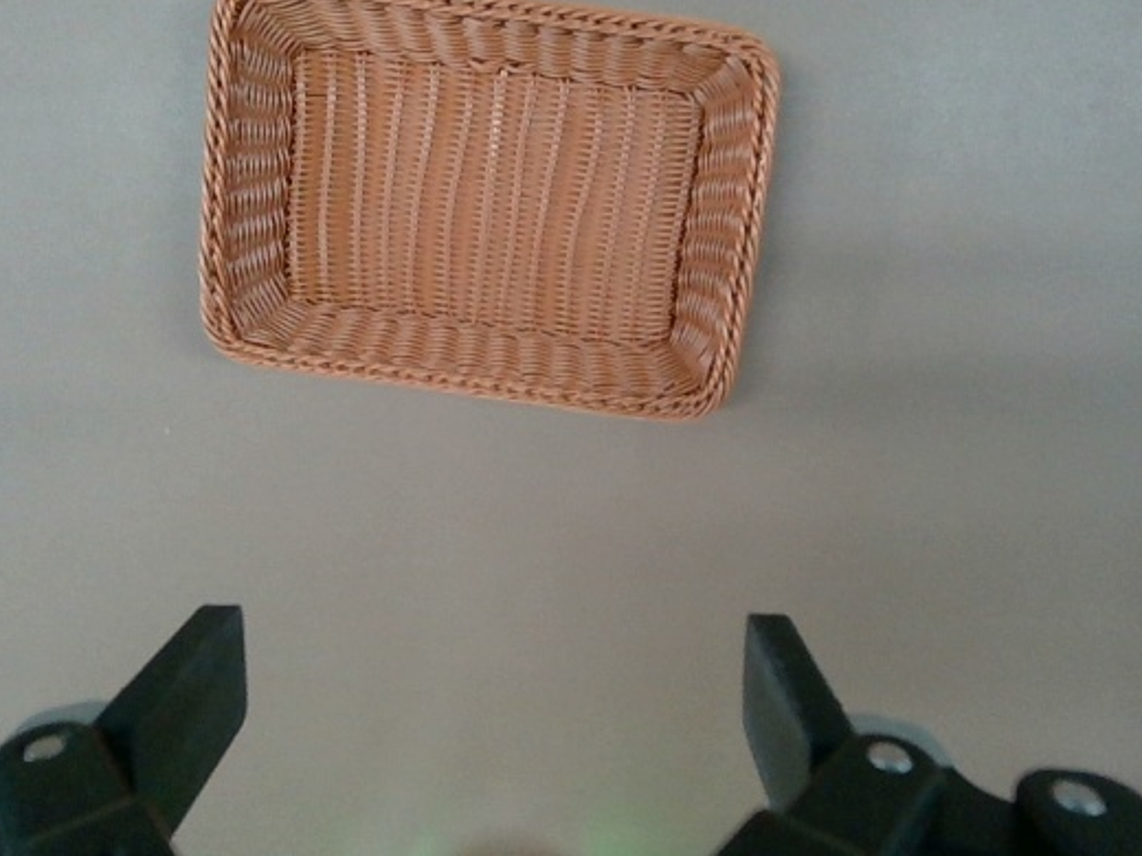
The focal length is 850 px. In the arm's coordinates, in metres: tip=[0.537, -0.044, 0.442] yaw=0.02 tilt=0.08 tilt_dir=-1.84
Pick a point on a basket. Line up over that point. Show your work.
Basket: at (477, 192)
Going straight down, the gripper lands at: (548, 326)
Offset right in the image ≈ -0.046 m
Offset up in the image ≈ 0.094 m
Image right, in the arm's axes = (cos(yaw), sin(yaw)) = (cos(0.02), sin(0.02)) = (1.000, 0.020)
Image up, in the arm's axes = (-sin(yaw), cos(yaw)) = (-0.020, 1.000)
Move = offset right · image right + offset up · image up = -0.046 · (1.000, 0.020) + 0.094 · (-0.020, 1.000) = (-0.048, 0.093) m
Goal = tip + move = (0.537, -0.044) + (-0.048, 0.093) = (0.489, 0.049) m
Length of the move = √((-0.048)² + 0.093²) = 0.105 m
Lined up before moving (within 0.02 m)? 0.105 ≥ 0.02, so no
